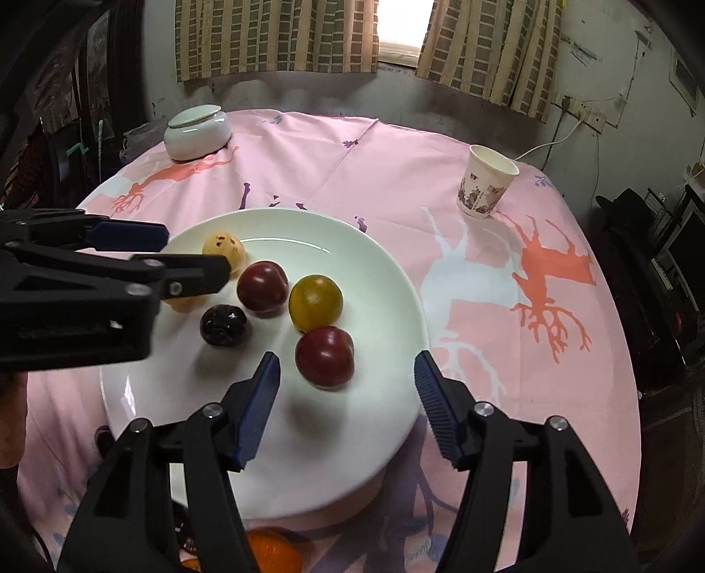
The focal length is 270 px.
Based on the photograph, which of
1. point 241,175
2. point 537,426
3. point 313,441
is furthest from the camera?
point 241,175

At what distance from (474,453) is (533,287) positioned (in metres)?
0.250

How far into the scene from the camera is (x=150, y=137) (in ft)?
2.399

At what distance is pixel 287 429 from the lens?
0.155m

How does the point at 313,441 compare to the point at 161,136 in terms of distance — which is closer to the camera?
the point at 313,441

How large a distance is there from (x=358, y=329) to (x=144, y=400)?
0.588ft

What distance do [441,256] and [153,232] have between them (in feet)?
0.851

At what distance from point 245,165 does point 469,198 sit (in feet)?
1.070

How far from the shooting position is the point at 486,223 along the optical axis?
0.314m

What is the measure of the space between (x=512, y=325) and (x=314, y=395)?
183 millimetres

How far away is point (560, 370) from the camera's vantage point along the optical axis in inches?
7.21

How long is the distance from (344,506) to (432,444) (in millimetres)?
73

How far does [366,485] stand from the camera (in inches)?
5.46

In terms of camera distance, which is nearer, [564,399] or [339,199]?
[564,399]

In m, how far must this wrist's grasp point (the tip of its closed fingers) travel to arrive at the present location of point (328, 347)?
0.032

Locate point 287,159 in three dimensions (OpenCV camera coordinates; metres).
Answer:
(-0.096, -0.203, 0.387)

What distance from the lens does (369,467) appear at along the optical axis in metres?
0.123

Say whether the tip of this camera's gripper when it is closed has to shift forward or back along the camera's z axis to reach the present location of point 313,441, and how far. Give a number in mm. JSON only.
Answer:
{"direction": "forward", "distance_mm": 22}

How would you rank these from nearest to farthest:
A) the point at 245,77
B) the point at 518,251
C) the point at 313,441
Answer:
the point at 313,441 < the point at 518,251 < the point at 245,77

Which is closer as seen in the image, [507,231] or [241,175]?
[507,231]

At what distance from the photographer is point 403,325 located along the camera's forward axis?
0.628 feet

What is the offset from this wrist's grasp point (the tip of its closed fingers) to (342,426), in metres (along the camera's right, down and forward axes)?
(-0.005, 0.052, 0.030)

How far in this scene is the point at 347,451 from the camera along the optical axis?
14.3 centimetres

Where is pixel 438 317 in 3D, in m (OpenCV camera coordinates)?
(0.077, 0.025, 0.224)

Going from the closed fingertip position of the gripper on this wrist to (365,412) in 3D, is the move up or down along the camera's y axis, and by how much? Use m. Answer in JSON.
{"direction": "down", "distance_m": 0.044}

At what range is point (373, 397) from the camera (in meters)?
0.170

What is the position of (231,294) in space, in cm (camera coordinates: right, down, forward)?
(-10.1, 0.5, 21.8)
